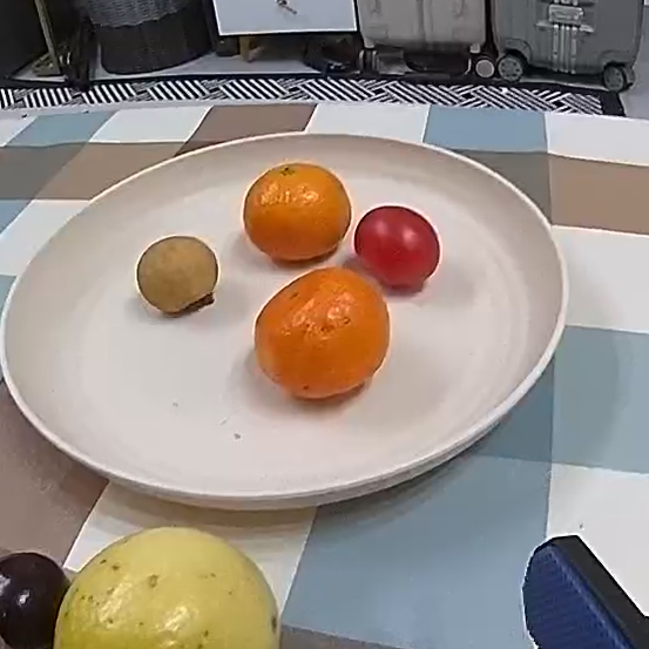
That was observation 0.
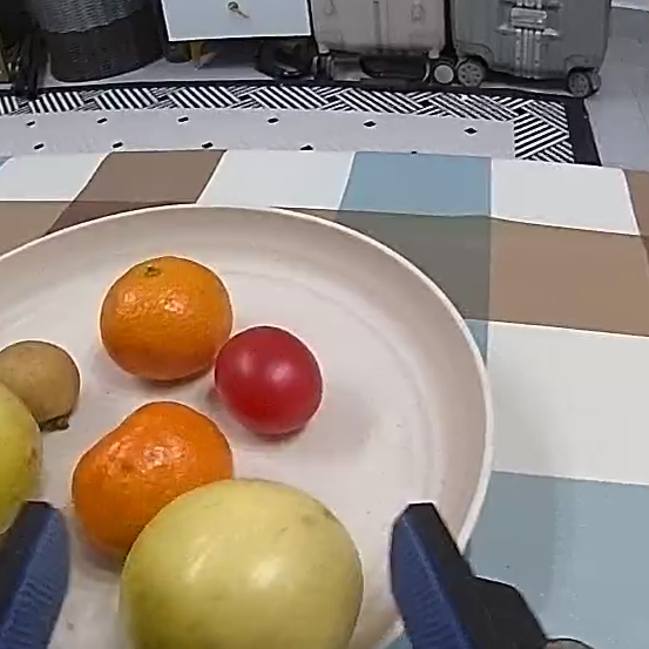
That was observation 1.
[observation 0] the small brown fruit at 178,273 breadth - 3 cm.
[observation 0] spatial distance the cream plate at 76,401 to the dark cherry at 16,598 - 8 cm.
